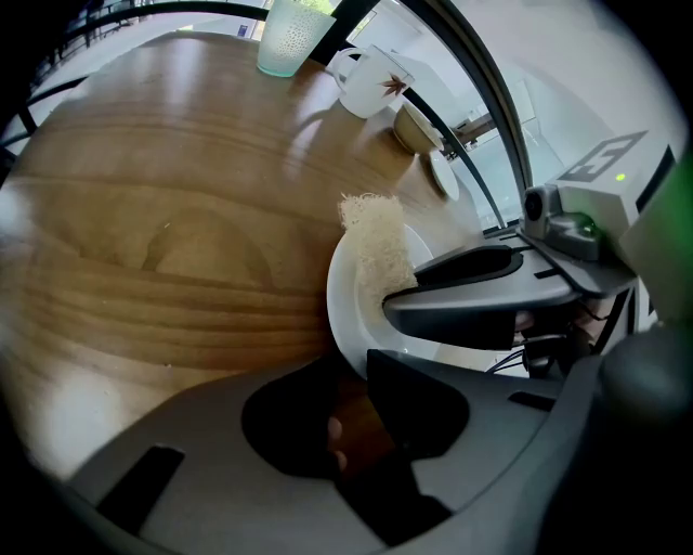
point (233, 335) vs point (375, 150) nearer:
point (233, 335)
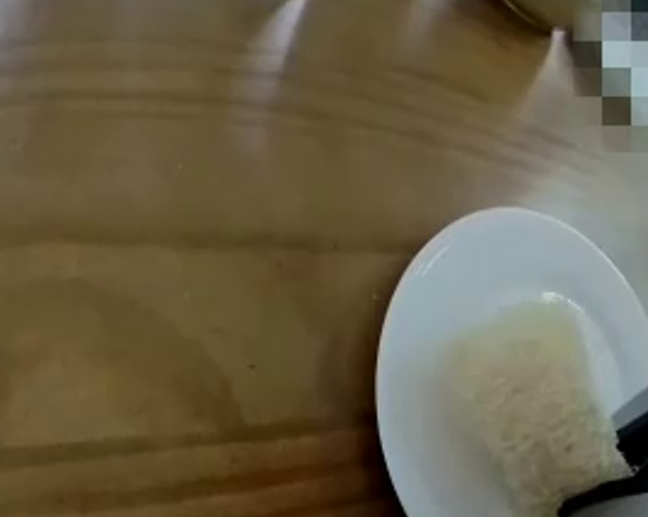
point (600, 501) vs point (453, 216) nearer:
point (600, 501)
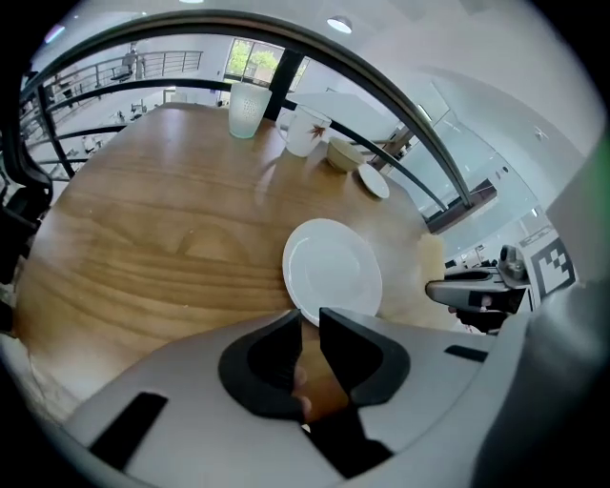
point (323, 240) vs point (412, 279) nearer:
point (323, 240)
